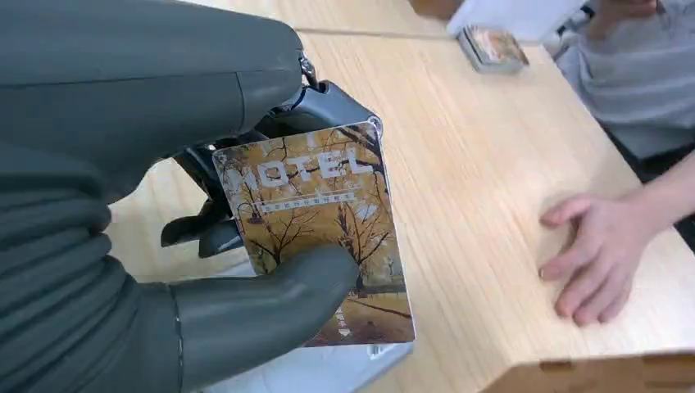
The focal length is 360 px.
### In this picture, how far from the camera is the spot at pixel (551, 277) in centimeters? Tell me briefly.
Roughly 30.6 cm from the viewpoint.

